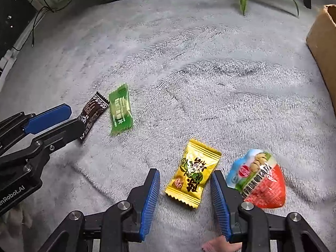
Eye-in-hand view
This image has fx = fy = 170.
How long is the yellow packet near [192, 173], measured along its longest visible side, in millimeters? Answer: I'd put the yellow packet near [192, 173] at 48 millimeters.
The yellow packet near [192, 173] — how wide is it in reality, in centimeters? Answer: I'd estimate 2.5 centimeters.
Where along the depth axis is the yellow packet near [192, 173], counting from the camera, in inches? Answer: 4.8 inches or so.
